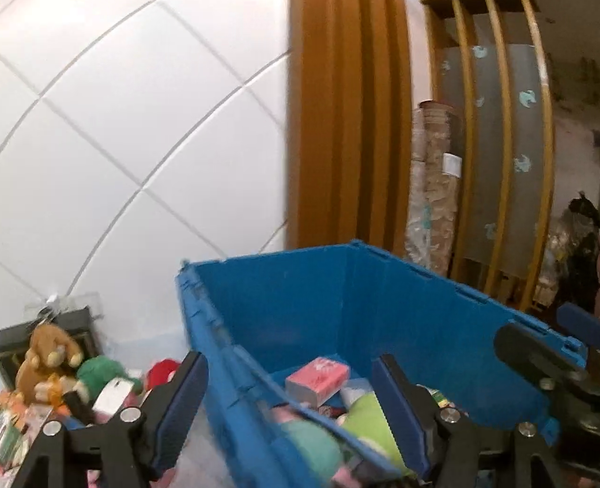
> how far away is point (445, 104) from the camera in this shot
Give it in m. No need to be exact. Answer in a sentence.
The camera is separated from point (445, 104) by 1.04 m.
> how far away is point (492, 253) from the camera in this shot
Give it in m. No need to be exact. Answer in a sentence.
The camera is separated from point (492, 253) by 1.21 m.
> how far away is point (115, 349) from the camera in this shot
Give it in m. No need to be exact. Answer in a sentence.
The camera is separated from point (115, 349) by 0.67 m.
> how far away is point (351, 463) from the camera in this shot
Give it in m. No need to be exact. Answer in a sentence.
The camera is separated from point (351, 463) by 0.24 m.
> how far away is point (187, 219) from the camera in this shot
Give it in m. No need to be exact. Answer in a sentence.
The camera is separated from point (187, 219) by 0.76 m.
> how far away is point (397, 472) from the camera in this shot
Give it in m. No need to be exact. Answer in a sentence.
The camera is separated from point (397, 472) by 0.21 m.
